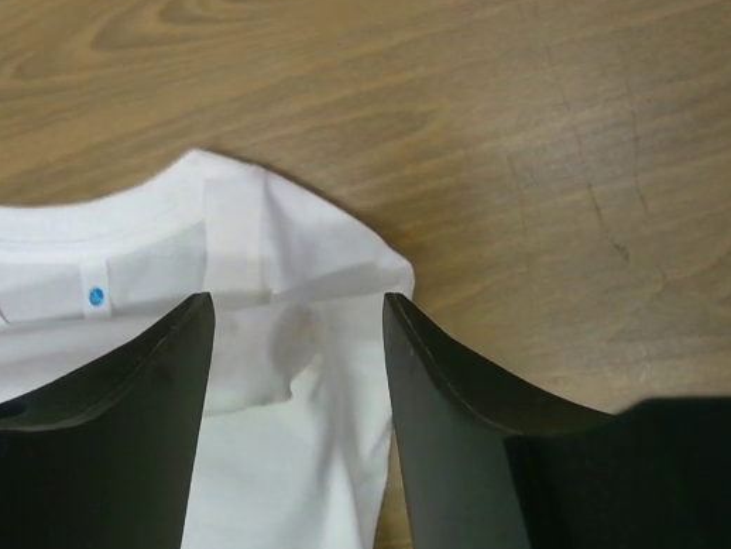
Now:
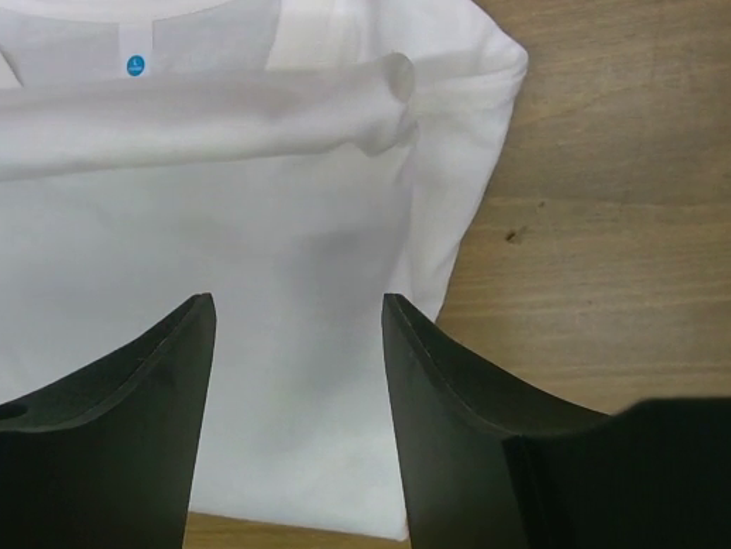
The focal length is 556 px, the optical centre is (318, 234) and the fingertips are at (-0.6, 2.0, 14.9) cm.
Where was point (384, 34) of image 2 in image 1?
[294, 259]
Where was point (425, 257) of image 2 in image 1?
[358, 445]
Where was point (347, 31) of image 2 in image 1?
[263, 262]
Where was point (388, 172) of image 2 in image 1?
[305, 393]
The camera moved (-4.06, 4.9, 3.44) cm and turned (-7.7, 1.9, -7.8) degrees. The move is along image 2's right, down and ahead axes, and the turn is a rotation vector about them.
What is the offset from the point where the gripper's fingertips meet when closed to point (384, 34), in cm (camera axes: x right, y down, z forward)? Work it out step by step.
In image 1: (294, 259)
Lens distortion: small
Without the rotation = (294, 259) rotated by (7.7, -1.9, 7.8) degrees = (277, 180)
Disparity in y = 180 − 34 = 146 px
Pixels from centre = 180 − 234 = -54 px
Depth = (focal length × move down − pixels from centre × move ahead) / disparity = (556 × 4.9 − (-54) × 3.44) / 146 = (2724.4 − (-185.76)) / 146 = 2910.16 / 146 = 19.9 cm
Right of the camera = (x − centre x) × depth / focal length = (384 − 318) × 19.9 / 556 = 2.4 cm
Down from the camera = (y − centre y) × depth / focal length = (34 − 234) × 19.9 / 556 = -7.2 cm
Offset = (right, down, depth) − fingertips = (2.4, -7.2, 19.9) − (-0.6, 2.0, 14.9) = (3.0, -9.2, 5.0) cm
Between the fingers? no
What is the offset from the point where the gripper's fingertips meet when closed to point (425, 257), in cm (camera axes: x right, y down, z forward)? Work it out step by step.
In image 1: (358, 445)
Lens distortion: small
Without the rotation = (358, 445) rotated by (7.7, -1.9, 7.8) degrees = (315, 365)
Disparity in x = 315 − 425 = -110 px
Pixels from centre = 315 − 318 = -3 px
Depth = (focal length × move right − pixels from centre × move ahead) / disparity = (556 × (-4.06) − (-3) × 3.44) / (-110) = (-2257.36 − (-10.32)) / (-110) = -2247.04 / (-110) = 20.4 cm
Right of the camera = (x − centre x) × depth / focal length = (425 − 318) × 20.4 / 556 = 3.9 cm
Down from the camera = (y − centre y) × depth / focal length = (257 − 234) × 20.4 / 556 = 0.8 cm
Offset = (right, down, depth) − fingertips = (3.9, 0.8, 20.4) − (-0.6, 2.0, 14.9) = (4.5, -1.2, 5.5) cm
Between the fingers? no
